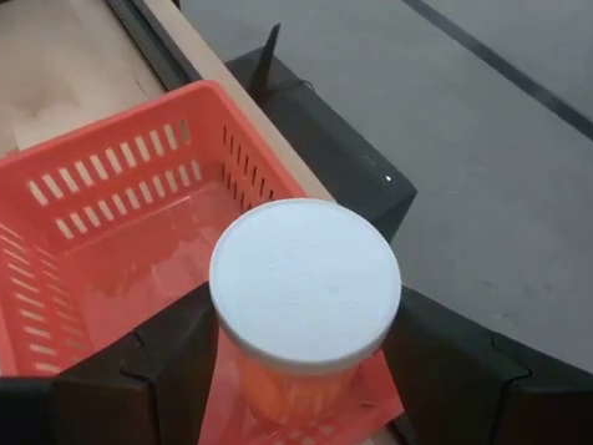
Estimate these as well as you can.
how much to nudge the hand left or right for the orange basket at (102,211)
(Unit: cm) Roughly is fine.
My estimate is 9 centimetres to the left.
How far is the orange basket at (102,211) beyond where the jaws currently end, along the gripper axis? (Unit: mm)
Around 88 millimetres to go.
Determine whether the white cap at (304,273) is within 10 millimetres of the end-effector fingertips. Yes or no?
no
